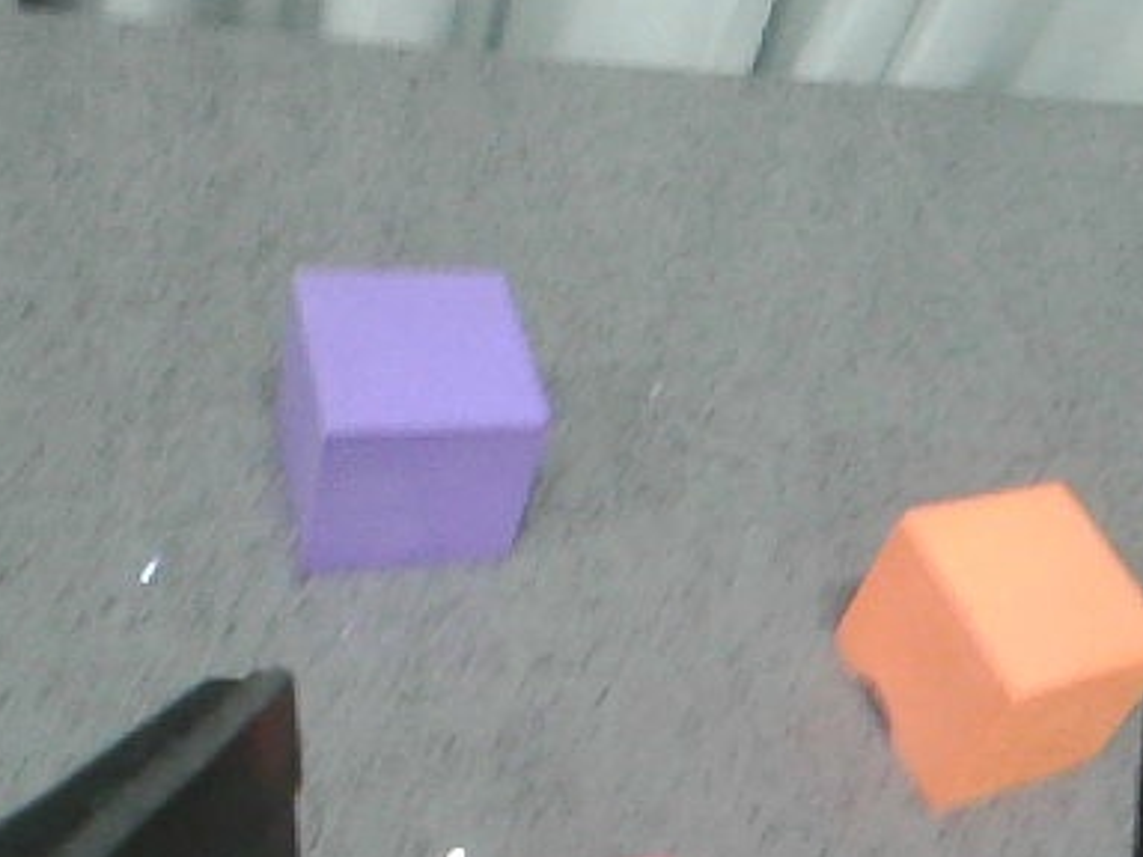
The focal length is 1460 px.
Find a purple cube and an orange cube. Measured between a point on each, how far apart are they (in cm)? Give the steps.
Purple cube: at (412, 409), depth: about 38.5 cm
Orange cube: at (1001, 632), depth: about 39.0 cm
Difference in the image plane: about 16.7 cm
Depth difference = 39.0 - 38.5 = 0.5 cm
Total distance = sqrt(difference in the image plane^2 + depth difference^2) = sqrt(16.7^2 + 0.5^2) = 16.7 cm
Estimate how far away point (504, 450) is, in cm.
39.8
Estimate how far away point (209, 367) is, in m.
0.46
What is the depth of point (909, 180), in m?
0.65
